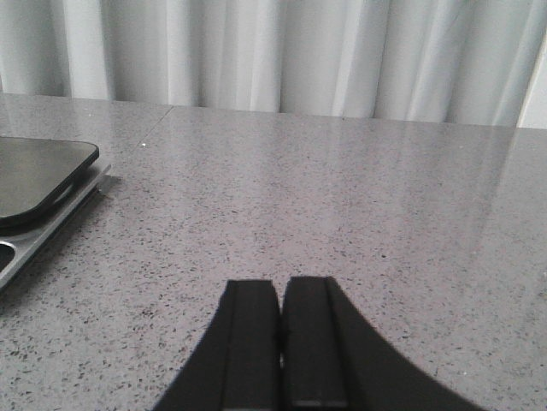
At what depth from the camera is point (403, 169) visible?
19.00 inches

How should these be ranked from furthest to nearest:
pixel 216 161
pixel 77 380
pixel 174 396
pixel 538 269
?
pixel 216 161, pixel 538 269, pixel 77 380, pixel 174 396

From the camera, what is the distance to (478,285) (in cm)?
28.7

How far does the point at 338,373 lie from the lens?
0.254 ft

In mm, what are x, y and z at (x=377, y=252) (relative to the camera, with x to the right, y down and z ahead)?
(80, 42, 317)

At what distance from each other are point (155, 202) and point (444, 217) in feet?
0.840

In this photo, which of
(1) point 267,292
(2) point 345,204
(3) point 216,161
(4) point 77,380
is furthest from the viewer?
(3) point 216,161

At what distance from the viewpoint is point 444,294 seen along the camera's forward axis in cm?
27.6

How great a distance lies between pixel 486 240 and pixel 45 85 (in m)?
0.677

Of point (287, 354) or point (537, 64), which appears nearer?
point (287, 354)

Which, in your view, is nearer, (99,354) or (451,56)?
(99,354)

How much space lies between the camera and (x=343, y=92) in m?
0.685

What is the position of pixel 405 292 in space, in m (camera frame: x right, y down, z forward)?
(0.087, 0.063, 0.274)

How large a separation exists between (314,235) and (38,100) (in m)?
0.527

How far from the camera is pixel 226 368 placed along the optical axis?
0.076 m

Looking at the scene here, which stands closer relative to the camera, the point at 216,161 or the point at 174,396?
the point at 174,396

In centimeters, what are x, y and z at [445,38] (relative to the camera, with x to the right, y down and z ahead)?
(26.7, -24.0, 64.8)

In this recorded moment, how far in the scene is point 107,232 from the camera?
0.315 metres

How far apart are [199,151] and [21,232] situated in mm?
248

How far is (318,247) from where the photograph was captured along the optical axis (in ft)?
1.042

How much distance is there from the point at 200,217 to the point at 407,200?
0.650 ft

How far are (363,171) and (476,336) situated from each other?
0.822 feet

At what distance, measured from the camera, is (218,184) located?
41.0 centimetres
